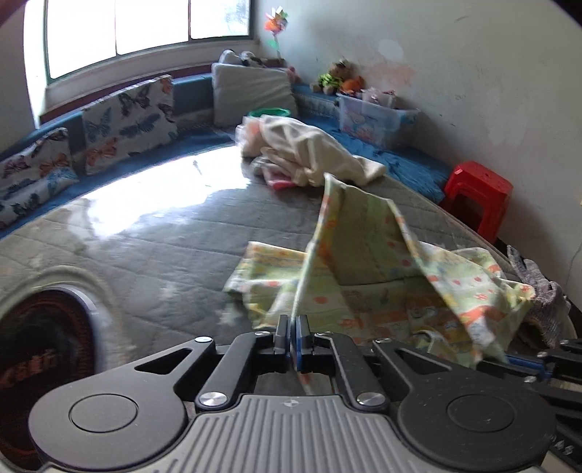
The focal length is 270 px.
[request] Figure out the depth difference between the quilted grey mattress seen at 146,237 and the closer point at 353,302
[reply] 7.8 cm
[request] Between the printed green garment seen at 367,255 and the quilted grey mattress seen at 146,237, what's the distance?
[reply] 26.1 cm
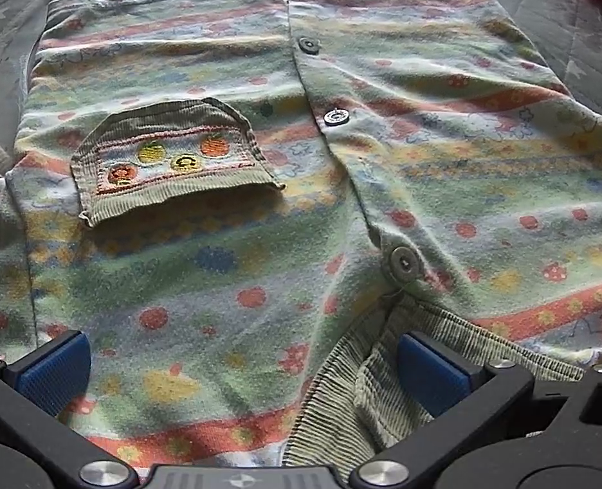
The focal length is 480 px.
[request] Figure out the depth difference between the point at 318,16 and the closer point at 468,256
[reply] 10.5 cm
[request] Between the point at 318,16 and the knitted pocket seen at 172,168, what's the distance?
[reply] 16.4 cm
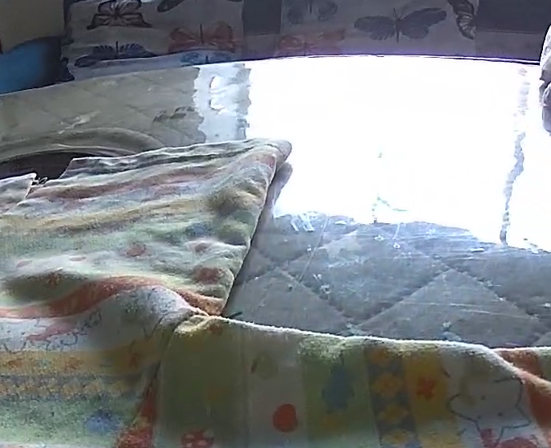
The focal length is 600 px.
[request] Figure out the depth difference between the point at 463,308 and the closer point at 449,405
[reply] 4.9 cm
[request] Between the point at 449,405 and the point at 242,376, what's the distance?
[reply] 6.4 cm
